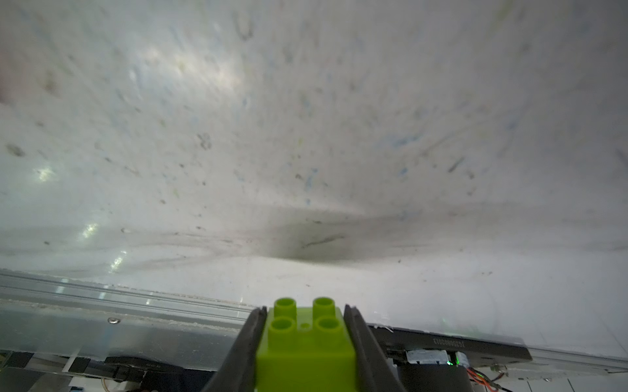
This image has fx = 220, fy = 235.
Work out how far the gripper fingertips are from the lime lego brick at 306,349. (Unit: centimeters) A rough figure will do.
3

